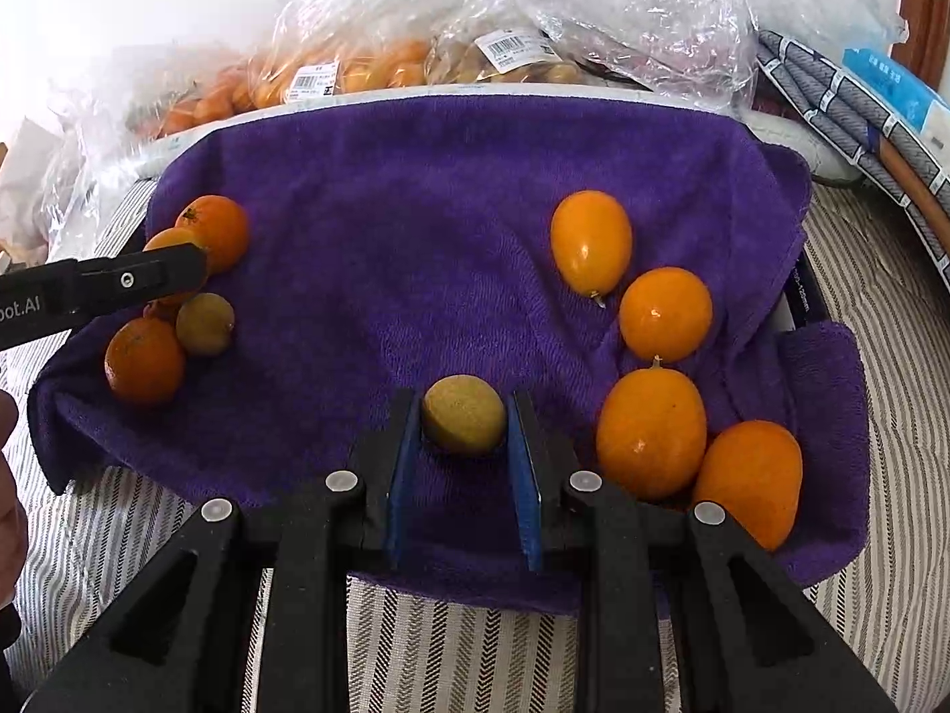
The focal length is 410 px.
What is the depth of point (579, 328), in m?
0.140
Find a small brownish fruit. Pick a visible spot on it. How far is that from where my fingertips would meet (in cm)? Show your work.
Where the fingertips would meet: at (465, 411), depth ≈ 12.9 cm
Small brownish fruit: at (463, 413), depth ≈ 10.9 cm
Forward = object depth - fingertip depth = 10.9 - 12.9 = -2.0 cm
Right of the fingertips ≈ -0.1 cm
Down from the fingertips ≈ -0.5 cm
Straight-line distance = √(forward² + right² + down²) = √((-2.0)² + (-0.1)² + (-0.5)²) = 2.1 cm
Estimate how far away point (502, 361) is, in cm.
14.0
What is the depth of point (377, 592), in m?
0.102
